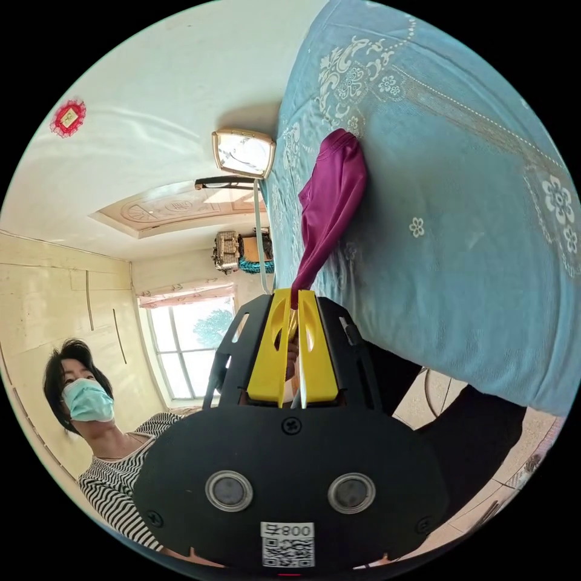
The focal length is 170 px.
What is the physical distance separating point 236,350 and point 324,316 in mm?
50

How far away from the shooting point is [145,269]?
2558mm

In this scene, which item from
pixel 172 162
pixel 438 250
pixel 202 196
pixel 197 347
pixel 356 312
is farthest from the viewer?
pixel 197 347

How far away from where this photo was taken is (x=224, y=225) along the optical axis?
204.0 cm

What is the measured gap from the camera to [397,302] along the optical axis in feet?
0.640

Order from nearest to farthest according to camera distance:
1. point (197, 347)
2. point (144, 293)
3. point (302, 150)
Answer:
1. point (302, 150)
2. point (144, 293)
3. point (197, 347)

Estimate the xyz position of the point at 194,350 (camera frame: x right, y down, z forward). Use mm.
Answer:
(-2147, 1222, 3197)

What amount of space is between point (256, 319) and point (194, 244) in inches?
119.69

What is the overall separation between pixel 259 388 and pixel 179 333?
3967 millimetres

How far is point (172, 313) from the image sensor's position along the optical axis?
3.012 m

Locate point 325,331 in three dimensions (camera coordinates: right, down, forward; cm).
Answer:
(1.7, 1.9, 8.5)

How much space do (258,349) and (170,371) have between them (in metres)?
4.520

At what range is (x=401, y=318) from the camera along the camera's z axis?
0.188 m

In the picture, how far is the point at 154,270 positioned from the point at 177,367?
2203 mm

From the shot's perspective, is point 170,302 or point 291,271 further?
point 170,302

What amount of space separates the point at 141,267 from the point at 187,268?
42.08 inches

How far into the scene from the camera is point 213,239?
248.1 cm

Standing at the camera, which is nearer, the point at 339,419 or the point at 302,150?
the point at 339,419

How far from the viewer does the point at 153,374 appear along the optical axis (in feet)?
8.921

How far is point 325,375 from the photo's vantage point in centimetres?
6.5

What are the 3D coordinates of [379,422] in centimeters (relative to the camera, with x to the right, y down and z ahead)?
(2.9, 4.4, 4.3)

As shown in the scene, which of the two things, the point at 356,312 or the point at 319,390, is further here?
the point at 356,312

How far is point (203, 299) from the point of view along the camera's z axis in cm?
286.7
